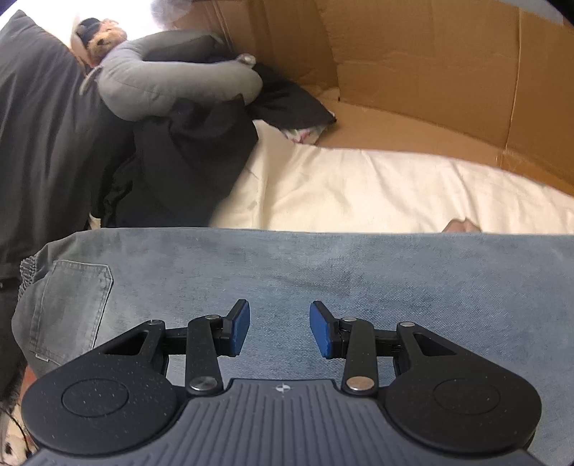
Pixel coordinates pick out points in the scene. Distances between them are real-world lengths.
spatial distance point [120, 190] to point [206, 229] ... 6 inches.
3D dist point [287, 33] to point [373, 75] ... 6 inches.
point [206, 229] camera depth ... 10 inches.
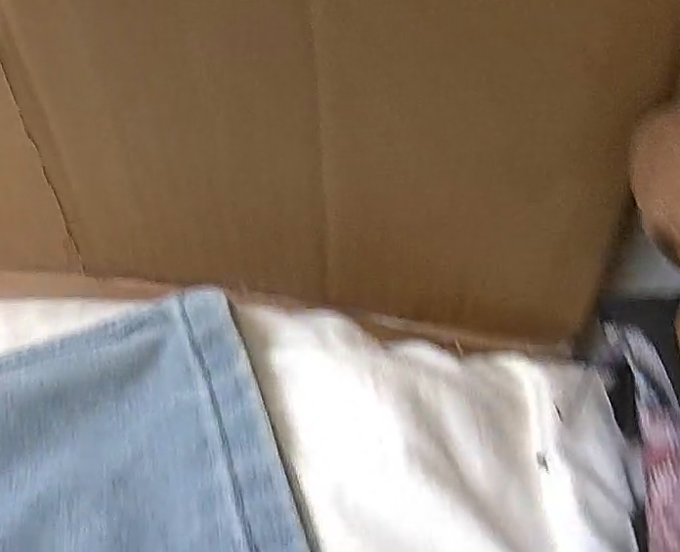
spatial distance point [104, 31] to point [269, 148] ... 3 inches.
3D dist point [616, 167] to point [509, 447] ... 4 inches.
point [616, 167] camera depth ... 9 inches.
